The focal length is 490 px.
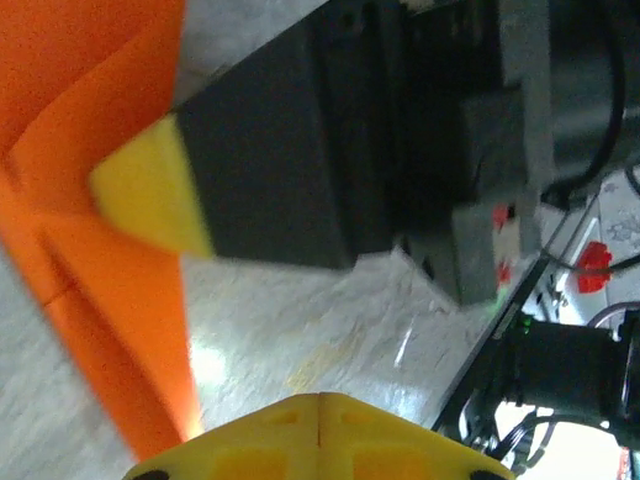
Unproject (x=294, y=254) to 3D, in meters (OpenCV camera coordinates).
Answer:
(-0.006, 0.004, 0.116)

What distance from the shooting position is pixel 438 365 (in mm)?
285

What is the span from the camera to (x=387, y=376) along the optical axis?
0.24m

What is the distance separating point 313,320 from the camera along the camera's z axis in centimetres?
20.2

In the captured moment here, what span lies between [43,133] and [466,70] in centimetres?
10.1

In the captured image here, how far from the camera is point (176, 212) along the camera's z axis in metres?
0.11

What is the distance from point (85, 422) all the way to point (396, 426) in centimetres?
9.7

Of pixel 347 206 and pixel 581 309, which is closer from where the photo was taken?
pixel 347 206

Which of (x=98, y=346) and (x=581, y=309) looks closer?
(x=98, y=346)

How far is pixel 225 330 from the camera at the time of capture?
0.17 meters

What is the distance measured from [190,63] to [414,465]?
0.14 metres

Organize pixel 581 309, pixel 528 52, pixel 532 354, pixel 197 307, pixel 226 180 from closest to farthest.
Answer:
pixel 528 52
pixel 226 180
pixel 197 307
pixel 532 354
pixel 581 309

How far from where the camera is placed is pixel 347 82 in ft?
0.37

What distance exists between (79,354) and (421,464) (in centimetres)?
9.9

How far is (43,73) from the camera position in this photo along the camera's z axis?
0.12m

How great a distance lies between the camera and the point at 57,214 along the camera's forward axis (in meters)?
0.12

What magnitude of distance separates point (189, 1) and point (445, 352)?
0.759 ft

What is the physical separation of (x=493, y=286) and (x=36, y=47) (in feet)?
0.41

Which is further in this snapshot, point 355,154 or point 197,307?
point 197,307

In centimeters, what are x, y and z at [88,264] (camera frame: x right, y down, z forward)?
(-6.2, 0.7, 12.8)

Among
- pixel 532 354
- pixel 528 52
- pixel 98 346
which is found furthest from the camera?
pixel 532 354

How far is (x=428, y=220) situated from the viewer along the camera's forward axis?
0.357 feet

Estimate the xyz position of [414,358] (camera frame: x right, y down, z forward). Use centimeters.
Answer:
(5.1, 6.4, 26.4)
